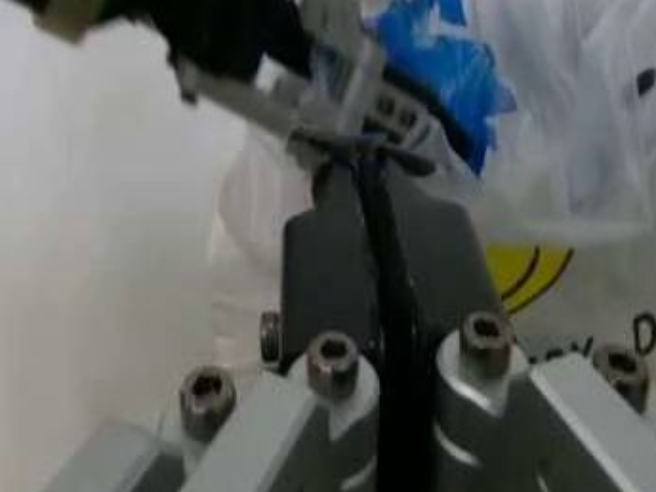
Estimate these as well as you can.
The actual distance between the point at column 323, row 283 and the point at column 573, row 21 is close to 28.2cm.
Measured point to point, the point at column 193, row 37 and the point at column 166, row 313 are 42.5cm apart.
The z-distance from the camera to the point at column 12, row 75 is 66.0cm.
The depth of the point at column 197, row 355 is 55.7cm.
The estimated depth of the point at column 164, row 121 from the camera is 54.3cm.
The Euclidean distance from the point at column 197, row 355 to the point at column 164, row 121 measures 16.0cm.
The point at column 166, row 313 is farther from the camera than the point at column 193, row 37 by 40.0cm.
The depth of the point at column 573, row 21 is 33.4cm.
